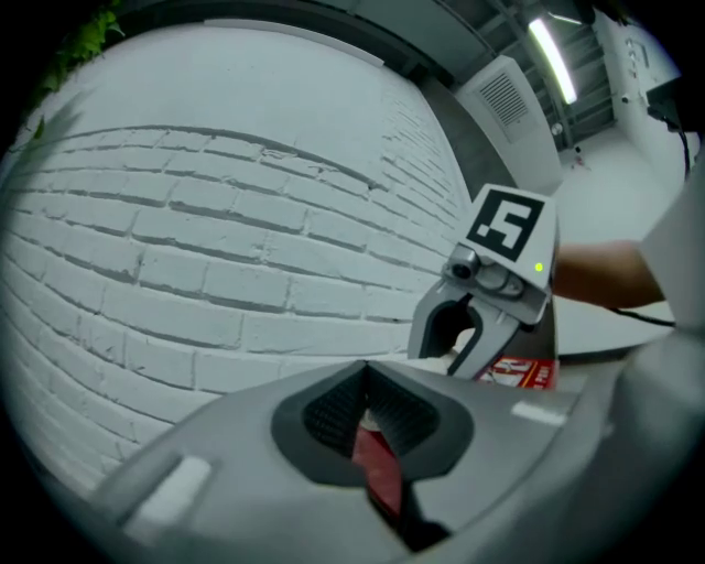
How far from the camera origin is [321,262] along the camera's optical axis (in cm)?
27.4

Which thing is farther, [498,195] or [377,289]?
[377,289]

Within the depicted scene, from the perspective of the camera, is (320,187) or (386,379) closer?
(386,379)

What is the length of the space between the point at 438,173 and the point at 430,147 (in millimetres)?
195

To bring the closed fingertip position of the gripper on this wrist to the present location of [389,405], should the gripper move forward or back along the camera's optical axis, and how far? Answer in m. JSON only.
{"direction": "back", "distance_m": 0.032}

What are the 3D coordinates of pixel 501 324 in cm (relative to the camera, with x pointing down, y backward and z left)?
(3.7, -10.8, -11.7)

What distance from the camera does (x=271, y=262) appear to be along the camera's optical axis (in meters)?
0.236

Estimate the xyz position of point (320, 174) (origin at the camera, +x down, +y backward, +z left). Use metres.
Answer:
(-0.219, -0.307, 0.079)

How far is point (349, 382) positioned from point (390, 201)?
40.8 cm

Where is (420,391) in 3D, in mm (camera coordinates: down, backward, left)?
(48, -61, -27)

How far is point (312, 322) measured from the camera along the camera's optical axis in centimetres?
24.8

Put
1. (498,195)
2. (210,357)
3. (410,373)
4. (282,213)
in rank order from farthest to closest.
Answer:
(282,213) > (210,357) > (498,195) > (410,373)

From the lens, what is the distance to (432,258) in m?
0.421

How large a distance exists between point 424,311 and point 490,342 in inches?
2.88

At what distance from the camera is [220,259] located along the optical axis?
0.201 meters

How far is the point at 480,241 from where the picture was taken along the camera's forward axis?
118 millimetres

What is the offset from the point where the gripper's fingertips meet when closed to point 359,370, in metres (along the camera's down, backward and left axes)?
(0.006, 0.010, 0.007)

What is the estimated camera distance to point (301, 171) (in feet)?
0.946

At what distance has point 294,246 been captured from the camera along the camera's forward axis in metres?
0.258

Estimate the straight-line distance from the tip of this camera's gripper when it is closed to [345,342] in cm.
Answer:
16.6

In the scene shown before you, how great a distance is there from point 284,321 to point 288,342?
3.1 cm

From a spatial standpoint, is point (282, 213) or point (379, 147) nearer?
point (282, 213)

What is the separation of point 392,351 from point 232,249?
0.327 meters

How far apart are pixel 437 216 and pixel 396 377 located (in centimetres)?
53.6

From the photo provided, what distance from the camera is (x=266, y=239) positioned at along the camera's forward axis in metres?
0.238

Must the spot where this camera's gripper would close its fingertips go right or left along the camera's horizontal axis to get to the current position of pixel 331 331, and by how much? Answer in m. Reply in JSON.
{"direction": "left", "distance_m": 0.051}

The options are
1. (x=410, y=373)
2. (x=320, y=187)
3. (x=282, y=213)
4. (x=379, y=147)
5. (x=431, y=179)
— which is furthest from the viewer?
(x=431, y=179)
